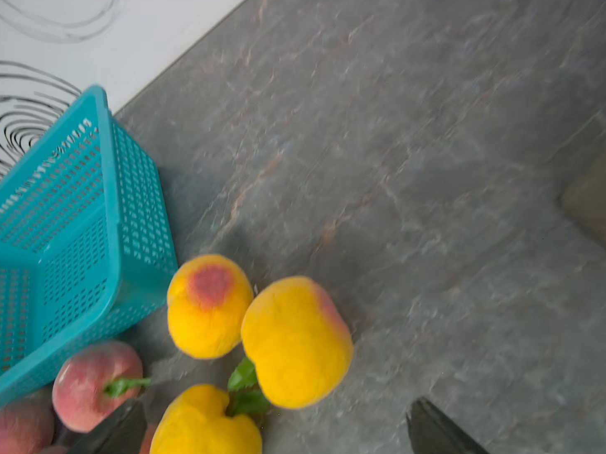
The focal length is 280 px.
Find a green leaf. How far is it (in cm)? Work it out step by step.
Location: (119, 386)
Edge pixels: (104, 393), (142, 378)
Span in pixels = √((142 − 104)² + (393 − 378)²) = 41 px
Physical span ≈ 3.8 cm
Distance from the camera = focal length × physical span ÷ span in pixels = 280 × 3.8 ÷ 41 = 26.0 cm
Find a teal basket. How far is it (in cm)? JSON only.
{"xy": [58, 267], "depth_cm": 43.8}
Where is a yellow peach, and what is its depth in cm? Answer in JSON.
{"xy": [210, 291], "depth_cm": 21.3}
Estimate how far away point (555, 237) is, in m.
0.179
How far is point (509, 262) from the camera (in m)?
0.186
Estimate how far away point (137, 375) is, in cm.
28.2
